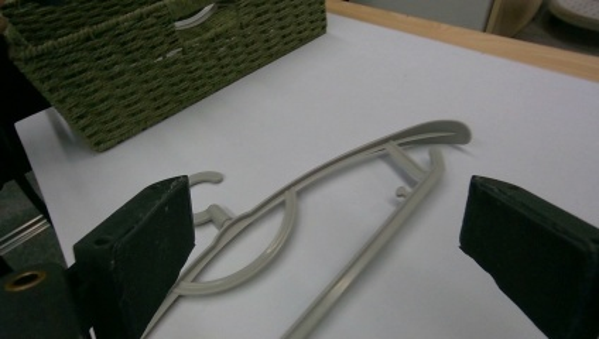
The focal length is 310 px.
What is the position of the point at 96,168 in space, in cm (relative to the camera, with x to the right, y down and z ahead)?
(-22.3, -0.2, 33.7)

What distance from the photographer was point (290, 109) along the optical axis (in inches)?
14.26

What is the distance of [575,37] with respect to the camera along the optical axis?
140.3 centimetres

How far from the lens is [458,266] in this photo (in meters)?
0.21

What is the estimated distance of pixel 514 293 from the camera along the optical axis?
0.248ft

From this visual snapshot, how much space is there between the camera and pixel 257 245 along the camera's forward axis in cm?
24.6

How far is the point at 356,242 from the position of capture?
236 mm

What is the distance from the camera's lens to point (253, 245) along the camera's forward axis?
0.808 ft

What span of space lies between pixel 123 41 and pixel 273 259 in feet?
0.89

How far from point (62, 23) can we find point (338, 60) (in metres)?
0.42

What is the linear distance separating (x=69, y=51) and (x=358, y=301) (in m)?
0.34

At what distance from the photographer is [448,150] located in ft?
0.94

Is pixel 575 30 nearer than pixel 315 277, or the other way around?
pixel 315 277

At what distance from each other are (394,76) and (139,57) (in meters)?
0.29

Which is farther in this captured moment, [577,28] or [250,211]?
[577,28]

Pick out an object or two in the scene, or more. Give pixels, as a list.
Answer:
- hanger (366, 252)

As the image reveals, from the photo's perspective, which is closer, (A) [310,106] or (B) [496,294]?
(B) [496,294]

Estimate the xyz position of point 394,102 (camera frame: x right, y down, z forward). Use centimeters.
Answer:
(10.9, -7.7, 34.4)
